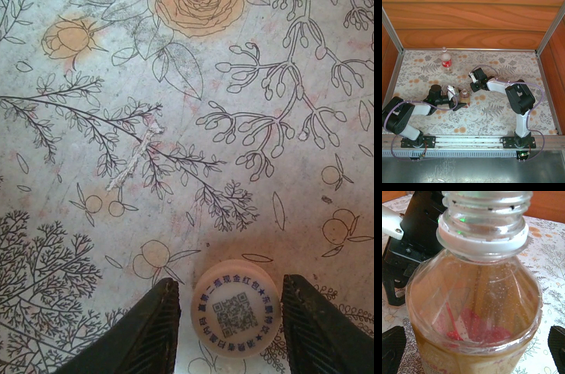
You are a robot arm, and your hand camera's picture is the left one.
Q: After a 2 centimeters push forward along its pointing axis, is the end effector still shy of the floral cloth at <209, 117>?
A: Yes
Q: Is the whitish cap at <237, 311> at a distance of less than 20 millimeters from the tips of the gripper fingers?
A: Yes
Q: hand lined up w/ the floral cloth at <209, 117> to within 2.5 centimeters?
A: No
